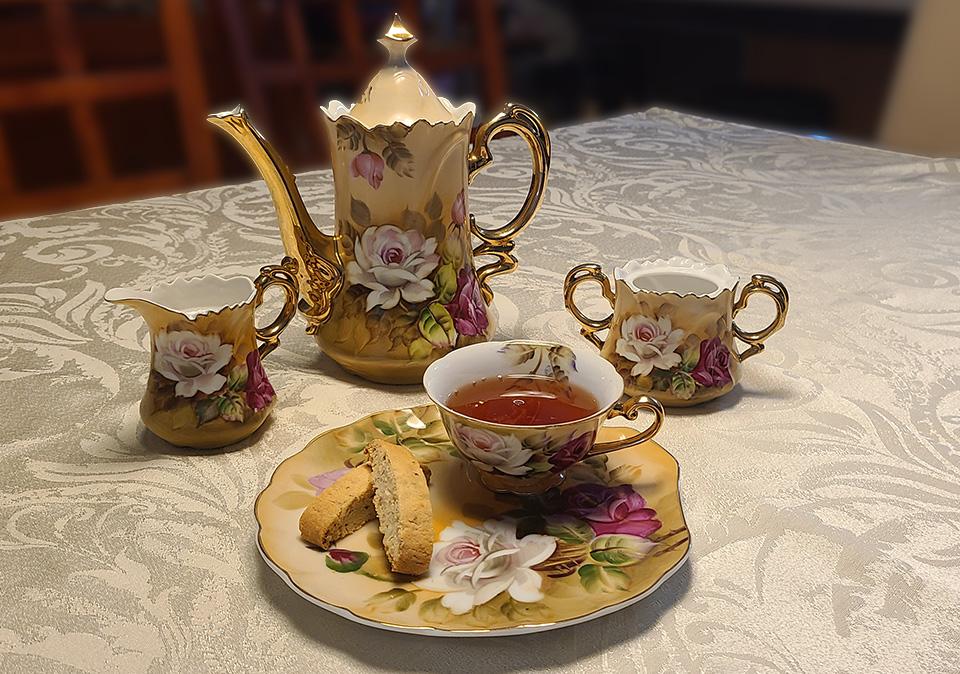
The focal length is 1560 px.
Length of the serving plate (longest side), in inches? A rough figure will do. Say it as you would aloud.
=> Eight inches.
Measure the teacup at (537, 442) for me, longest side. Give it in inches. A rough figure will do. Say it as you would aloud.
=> Five inches.
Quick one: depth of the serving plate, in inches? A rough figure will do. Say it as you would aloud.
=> Thirty inches.
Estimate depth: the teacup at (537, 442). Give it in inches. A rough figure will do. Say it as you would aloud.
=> Thirty inches.
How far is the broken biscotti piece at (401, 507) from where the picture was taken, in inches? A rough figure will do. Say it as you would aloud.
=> Twenty-nine inches.
